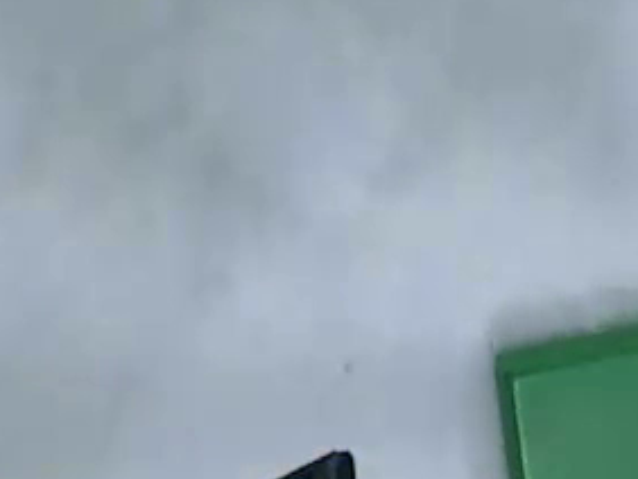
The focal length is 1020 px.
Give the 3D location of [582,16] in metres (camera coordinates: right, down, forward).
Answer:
(0.039, -0.033, 0.151)

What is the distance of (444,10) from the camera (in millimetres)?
148

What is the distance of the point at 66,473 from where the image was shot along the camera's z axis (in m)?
0.165

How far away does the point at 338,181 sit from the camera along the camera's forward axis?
0.155m

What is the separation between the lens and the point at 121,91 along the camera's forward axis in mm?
146

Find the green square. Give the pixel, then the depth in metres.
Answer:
[623, 437], 0.170 metres

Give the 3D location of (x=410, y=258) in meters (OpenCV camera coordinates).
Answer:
(0.014, 0.003, 0.160)

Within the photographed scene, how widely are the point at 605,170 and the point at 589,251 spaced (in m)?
0.014

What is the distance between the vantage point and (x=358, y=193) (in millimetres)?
156

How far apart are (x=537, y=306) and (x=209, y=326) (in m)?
0.053

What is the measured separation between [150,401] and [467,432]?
0.176 ft

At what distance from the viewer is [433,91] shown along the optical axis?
5.98 inches

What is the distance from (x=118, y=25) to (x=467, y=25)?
1.92 inches

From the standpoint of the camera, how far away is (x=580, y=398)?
16.6 cm

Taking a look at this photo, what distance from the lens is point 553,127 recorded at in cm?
15.6
